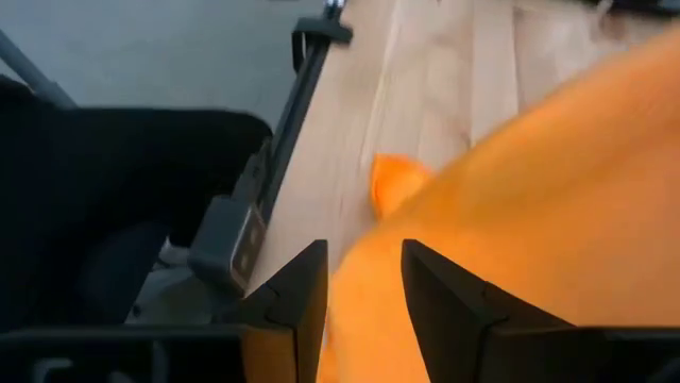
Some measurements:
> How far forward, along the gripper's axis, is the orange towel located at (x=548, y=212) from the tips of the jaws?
0.141 m forward.
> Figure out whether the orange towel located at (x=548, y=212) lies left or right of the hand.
right
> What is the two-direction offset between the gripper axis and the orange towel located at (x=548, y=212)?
0.147 m right, 0.048 m down.
